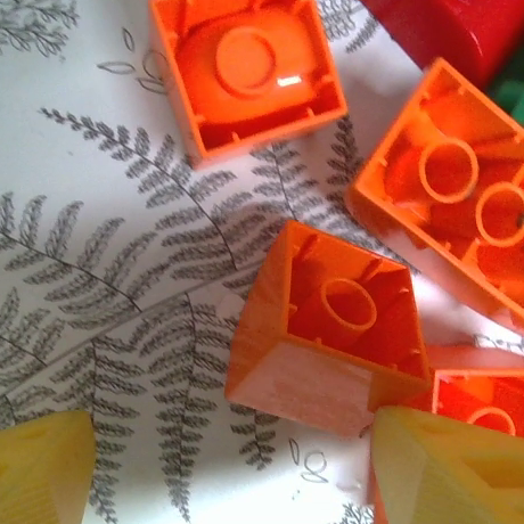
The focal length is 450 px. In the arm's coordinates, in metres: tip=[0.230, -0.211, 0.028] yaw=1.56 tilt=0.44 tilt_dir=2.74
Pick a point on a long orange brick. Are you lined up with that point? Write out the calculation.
Long orange brick: pixel (483, 220)
Going straight down, the gripper lands at: (222, 404)
Offset right in the picture ~ 0.058 m
Offset up in the picture ~ 0.044 m
Picture right, in the arm's axes = (cos(yaw), sin(yaw)) = (cos(1.56), sin(1.56)) = (0.011, 1.000)
Picture up, in the arm's axes = (-sin(yaw), cos(yaw)) = (-1.000, 0.011)
Move = offset right * picture right + offset up * picture up = 0.058 * (0.011, 1.000) + 0.044 * (-1.000, 0.011) = (-0.043, 0.058) m
Goal = tip + move = (0.230, -0.211) + (-0.043, 0.058) = (0.187, -0.153) m
Distance to move = sqrt((-0.043)**2 + 0.058**2) = 0.072 m
Lined up (within 0.02 m)? 0.072 >= 0.02, so no
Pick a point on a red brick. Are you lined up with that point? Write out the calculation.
Red brick: pixel (460, 26)
Going straight down, the gripper lands at: (222, 404)
Offset right in the picture ~ 0.049 m
Offset up in the picture ~ 0.084 m
Picture right, in the arm's axes = (cos(yaw), sin(yaw)) = (cos(1.56), sin(1.56)) = (0.011, 1.000)
Picture up, in the arm's axes = (-sin(yaw), cos(yaw)) = (-1.000, 0.011)
Move = offset right * picture right + offset up * picture up = 0.049 * (0.011, 1.000) + 0.084 * (-1.000, 0.011) = (-0.083, 0.050) m
Goal = tip + move = (0.230, -0.211) + (-0.083, 0.050) = (0.147, -0.161) m
Distance to move = sqrt((-0.083)**2 + 0.050**2) = 0.097 m
Lined up (within 0.02 m)? 0.097 >= 0.02, so no
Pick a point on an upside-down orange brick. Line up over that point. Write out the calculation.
Upside-down orange brick: pixel (335, 322)
Going straight down, the gripper lands at: (222, 404)
Offset right in the picture ~ 0.018 m
Offset up in the picture ~ 0.023 m
Picture right, in the arm's axes = (cos(yaw), sin(yaw)) = (cos(1.56), sin(1.56)) = (0.011, 1.000)
Picture up, in the arm's axes = (-sin(yaw), cos(yaw)) = (-1.000, 0.011)
Move = offset right * picture right + offset up * picture up = 0.018 * (0.011, 1.000) + 0.023 * (-1.000, 0.011) = (-0.023, 0.018) m
Goal = tip + move = (0.230, -0.211) + (-0.023, 0.018) = (0.207, -0.193) m
Distance to move = sqrt((-0.023)**2 + 0.018**2) = 0.029 m
Lined up to begin with (within 0.02 m)? 0.029 >= 0.02, so no
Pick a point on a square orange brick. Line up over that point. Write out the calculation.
Square orange brick: pixel (244, 60)
Going straight down, the gripper lands at: (222, 404)
Offset right in the picture ~ 0.003 m
Offset up in the picture ~ 0.075 m
Picture right, in the arm's axes = (cos(yaw), sin(yaw)) = (cos(1.56), sin(1.56)) = (0.011, 1.000)
Picture up, in the arm's axes = (-sin(yaw), cos(yaw)) = (-1.000, 0.011)
Move = offset right * picture right + offset up * picture up = 0.003 * (0.011, 1.000) + 0.075 * (-1.000, 0.011) = (-0.075, 0.004) m
Goal = tip + move = (0.230, -0.211) + (-0.075, 0.004) = (0.155, -0.207) m
Distance to move = sqrt((-0.075)**2 + 0.004**2) = 0.075 m
Lined up to begin with (within 0.02 m)? 0.075 >= 0.02, so no
